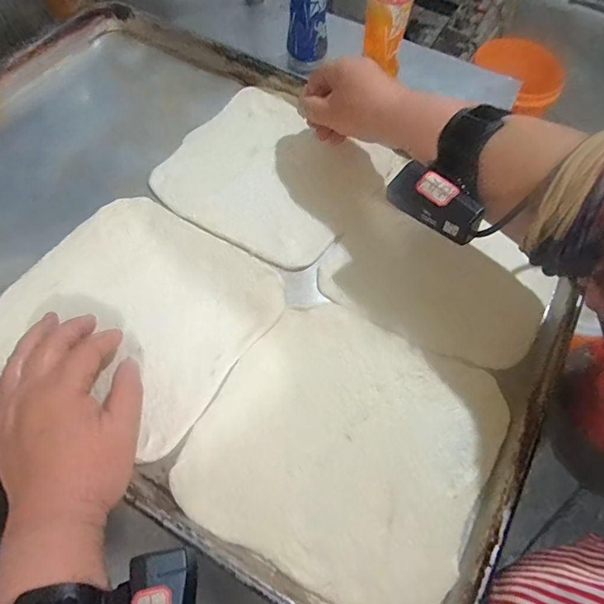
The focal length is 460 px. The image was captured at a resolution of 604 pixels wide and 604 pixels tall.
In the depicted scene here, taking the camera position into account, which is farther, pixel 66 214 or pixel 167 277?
pixel 66 214

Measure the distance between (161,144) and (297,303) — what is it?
23.9cm

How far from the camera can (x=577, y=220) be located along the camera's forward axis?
0.896 ft

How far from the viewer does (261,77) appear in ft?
1.633

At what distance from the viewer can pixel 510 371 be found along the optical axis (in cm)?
35.3

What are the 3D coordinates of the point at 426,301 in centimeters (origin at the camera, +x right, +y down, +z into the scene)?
(10.5, -0.1, 37.8)

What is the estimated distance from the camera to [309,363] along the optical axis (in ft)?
1.187

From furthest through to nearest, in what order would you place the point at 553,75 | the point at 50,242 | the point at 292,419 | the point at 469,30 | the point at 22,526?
the point at 469,30 → the point at 553,75 → the point at 50,242 → the point at 292,419 → the point at 22,526

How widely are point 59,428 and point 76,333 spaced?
0.083 meters

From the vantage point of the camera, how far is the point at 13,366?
0.310m

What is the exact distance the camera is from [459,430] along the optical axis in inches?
13.20

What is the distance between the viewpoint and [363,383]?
13.92 inches

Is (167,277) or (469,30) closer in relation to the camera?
(167,277)

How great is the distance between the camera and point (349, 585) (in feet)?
0.966

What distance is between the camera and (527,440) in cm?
31.6

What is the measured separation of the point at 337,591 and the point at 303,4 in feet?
2.455

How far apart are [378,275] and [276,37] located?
2.448ft

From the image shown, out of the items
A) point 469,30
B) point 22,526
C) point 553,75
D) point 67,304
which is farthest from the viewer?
point 469,30

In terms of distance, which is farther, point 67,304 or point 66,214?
point 66,214

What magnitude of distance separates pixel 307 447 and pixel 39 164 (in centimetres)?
38.1

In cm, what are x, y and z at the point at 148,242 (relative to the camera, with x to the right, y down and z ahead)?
(-13.5, -5.3, 40.6)

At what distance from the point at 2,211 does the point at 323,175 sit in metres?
0.307

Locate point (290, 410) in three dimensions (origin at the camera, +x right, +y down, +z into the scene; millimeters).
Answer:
(-8, 81, 347)
